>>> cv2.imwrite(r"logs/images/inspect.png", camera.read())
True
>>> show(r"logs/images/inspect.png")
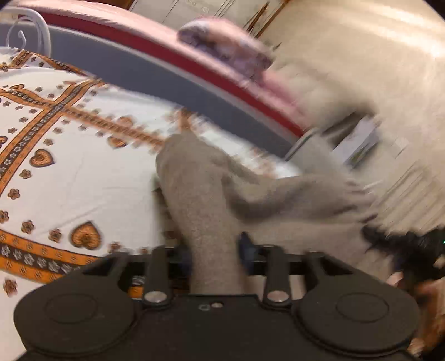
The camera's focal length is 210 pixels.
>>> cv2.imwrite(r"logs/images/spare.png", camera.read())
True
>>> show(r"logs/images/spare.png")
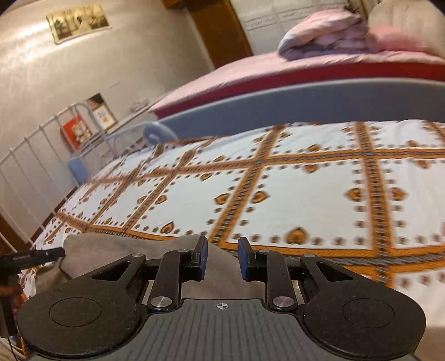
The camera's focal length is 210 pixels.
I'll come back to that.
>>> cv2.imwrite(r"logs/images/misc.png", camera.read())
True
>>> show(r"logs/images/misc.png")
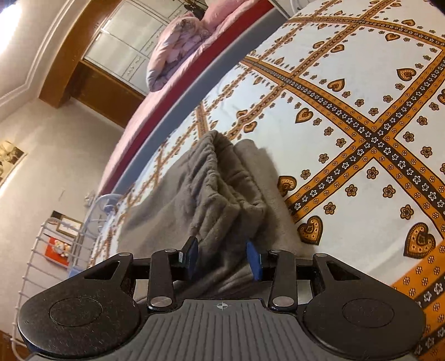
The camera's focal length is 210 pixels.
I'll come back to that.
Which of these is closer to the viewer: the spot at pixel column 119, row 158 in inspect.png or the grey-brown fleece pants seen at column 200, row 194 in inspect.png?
The grey-brown fleece pants seen at column 200, row 194 in inspect.png

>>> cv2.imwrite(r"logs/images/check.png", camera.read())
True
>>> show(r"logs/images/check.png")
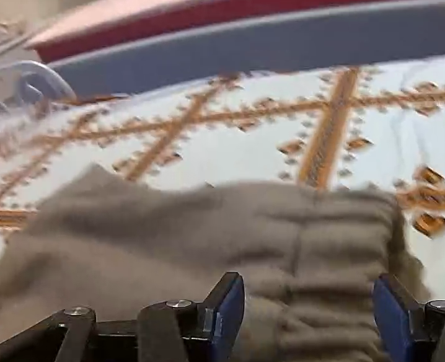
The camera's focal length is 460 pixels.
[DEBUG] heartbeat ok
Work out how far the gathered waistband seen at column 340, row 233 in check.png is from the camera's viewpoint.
215 millimetres

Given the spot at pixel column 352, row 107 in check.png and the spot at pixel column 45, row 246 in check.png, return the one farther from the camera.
The spot at pixel column 352, row 107 in check.png

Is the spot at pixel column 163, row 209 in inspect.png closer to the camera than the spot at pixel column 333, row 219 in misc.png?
No

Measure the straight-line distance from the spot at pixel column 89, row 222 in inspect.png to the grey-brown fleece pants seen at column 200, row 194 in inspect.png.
93 millimetres

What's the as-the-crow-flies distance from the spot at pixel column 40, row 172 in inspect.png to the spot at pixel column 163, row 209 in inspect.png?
130 millimetres

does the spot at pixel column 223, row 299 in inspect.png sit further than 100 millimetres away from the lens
No

